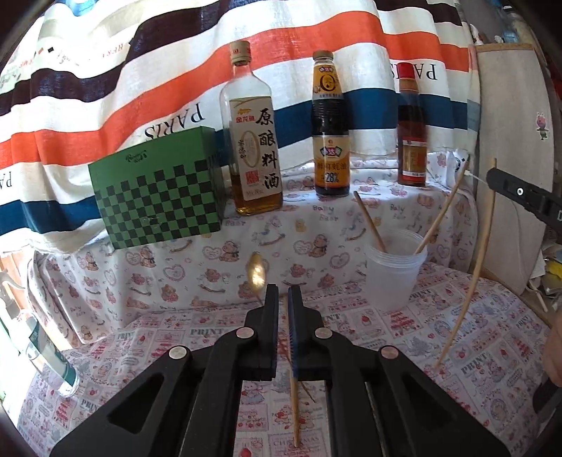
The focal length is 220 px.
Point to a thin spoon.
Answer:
(256, 274)

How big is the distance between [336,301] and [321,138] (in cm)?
25.7

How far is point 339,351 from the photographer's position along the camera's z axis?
0.215 feet

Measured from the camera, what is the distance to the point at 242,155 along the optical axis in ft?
0.867

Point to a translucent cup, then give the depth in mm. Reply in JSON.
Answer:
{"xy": [393, 278], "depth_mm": 259}

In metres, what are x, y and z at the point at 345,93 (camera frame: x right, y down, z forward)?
(0.103, -0.222, 0.275)

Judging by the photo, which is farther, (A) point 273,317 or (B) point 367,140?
(B) point 367,140

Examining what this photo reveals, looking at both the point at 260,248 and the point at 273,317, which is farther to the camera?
the point at 260,248

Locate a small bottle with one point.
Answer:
[53,359]

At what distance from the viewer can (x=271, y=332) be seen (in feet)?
0.263

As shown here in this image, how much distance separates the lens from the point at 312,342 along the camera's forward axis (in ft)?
0.237

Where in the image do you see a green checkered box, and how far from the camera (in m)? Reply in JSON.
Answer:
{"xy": [158, 200], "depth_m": 0.236}

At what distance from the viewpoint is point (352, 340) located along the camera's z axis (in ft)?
0.829

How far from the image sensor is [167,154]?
0.213m

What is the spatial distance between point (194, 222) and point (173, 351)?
0.213m

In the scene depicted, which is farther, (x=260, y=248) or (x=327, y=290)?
(x=327, y=290)

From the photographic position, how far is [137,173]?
0.214 meters

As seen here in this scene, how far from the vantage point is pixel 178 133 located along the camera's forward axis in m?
0.205

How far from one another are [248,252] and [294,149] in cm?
18.6

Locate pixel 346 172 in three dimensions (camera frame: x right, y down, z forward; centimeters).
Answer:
(10.5, -10.0, 32.2)

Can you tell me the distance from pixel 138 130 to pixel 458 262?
75.0cm
